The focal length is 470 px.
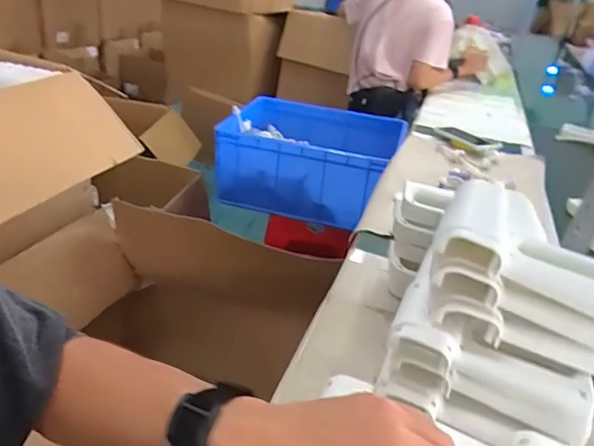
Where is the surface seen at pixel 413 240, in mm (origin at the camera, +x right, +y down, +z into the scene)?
(156, 23, 629)

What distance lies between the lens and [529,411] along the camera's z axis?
43.3cm

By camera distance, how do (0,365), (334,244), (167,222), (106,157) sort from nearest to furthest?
(0,365), (106,157), (167,222), (334,244)

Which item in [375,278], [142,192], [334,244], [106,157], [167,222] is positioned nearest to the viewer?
[375,278]

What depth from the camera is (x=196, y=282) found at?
1.20m

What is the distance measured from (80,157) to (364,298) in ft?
2.38

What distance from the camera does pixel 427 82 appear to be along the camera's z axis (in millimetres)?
1850

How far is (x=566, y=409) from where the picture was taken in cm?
41.4

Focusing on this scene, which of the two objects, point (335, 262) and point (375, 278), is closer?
point (375, 278)

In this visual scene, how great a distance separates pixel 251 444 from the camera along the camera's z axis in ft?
0.95

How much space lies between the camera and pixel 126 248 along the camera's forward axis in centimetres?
117.2

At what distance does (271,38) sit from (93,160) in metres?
1.46

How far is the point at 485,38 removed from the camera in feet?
7.29

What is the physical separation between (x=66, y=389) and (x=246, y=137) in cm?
103.9

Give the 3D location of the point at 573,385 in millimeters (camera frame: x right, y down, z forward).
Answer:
(241, 142, 412)

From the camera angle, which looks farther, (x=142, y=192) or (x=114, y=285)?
(x=142, y=192)

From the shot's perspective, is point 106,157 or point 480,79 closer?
point 106,157

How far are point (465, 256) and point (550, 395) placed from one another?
14.1 centimetres

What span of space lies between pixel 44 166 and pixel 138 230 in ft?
0.81

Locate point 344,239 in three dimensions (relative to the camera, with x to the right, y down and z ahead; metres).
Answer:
(0.138, 0.049, 1.383)

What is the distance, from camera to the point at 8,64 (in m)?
1.04

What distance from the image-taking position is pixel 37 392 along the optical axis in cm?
34.7

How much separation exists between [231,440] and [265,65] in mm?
2219
